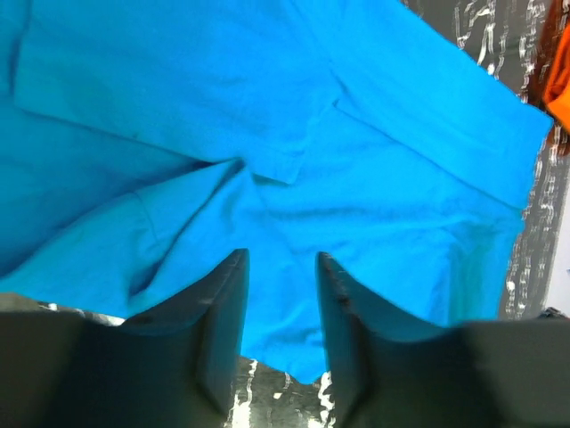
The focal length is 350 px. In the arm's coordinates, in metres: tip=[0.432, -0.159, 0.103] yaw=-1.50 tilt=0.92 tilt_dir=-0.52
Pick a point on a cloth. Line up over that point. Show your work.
Cloth: at (176, 135)
Going straight down, the gripper lands at: (204, 232)
Offset right in the image ≈ -0.017 m
Offset up in the image ≈ 0.057 m
Image right, in the arm's axes = (cos(yaw), sin(yaw)) = (cos(-1.50), sin(-1.50)) = (0.071, -0.997)
Image up, in the arm's axes = (-sin(yaw), cos(yaw)) = (0.997, 0.071)
Move = offset right · image right + offset up · image up = -0.017 · (0.071, -0.997) + 0.057 · (0.997, 0.071) = (0.056, 0.021) m
New position = tip + move = (0.432, -0.159) + (0.056, 0.021) = (0.488, -0.138) m
Distance to move = √(0.056² + 0.021²) = 0.060 m
Lined up already (within 0.02 m)? 0.060 ≥ 0.02, so no
